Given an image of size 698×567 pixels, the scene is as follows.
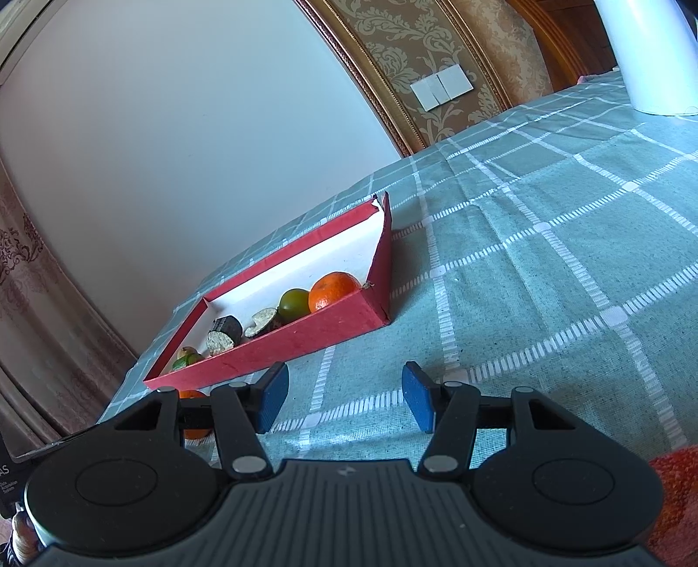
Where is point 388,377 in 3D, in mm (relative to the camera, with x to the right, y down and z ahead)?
(25, 50, 185)

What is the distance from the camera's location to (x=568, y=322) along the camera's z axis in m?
0.14

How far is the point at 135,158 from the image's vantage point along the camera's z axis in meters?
0.85

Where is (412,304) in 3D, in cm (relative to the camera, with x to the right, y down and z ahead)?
(4.7, 0.9, 23.1)

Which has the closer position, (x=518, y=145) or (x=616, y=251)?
(x=616, y=251)

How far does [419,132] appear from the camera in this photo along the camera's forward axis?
2.703ft

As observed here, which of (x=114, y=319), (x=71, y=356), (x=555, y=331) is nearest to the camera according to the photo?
(x=555, y=331)

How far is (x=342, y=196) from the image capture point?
671 mm

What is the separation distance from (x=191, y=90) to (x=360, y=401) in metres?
1.03

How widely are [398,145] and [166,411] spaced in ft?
2.91

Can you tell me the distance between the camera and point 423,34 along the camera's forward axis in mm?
697

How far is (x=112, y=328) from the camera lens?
106.5cm

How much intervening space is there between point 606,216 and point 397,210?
0.27 m

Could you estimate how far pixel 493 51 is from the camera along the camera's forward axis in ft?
2.49

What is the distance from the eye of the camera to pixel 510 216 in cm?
24.3

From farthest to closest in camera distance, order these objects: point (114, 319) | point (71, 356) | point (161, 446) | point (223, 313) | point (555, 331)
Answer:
point (114, 319) → point (71, 356) → point (223, 313) → point (555, 331) → point (161, 446)

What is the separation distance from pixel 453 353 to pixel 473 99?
913 millimetres

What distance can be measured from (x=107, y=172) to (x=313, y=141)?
0.73 metres

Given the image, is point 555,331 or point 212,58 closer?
point 555,331

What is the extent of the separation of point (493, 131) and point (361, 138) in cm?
48.4

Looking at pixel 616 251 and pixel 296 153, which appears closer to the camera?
pixel 616 251

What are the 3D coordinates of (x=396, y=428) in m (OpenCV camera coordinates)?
(0.025, 0.068, 0.152)

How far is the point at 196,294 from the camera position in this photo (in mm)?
730
